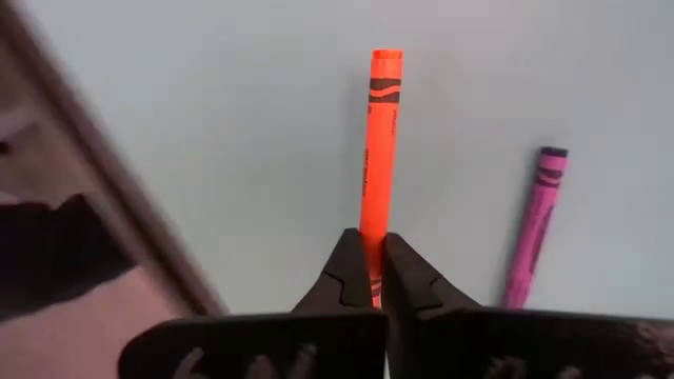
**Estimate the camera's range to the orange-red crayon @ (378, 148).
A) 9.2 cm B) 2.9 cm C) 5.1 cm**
A

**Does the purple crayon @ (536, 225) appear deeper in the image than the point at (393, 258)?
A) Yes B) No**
A

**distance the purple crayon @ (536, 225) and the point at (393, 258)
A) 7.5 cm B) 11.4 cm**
A

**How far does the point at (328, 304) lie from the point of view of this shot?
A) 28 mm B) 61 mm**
B

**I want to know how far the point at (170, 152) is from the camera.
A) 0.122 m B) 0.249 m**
A

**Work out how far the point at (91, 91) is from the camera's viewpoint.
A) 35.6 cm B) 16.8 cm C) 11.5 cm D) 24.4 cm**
C

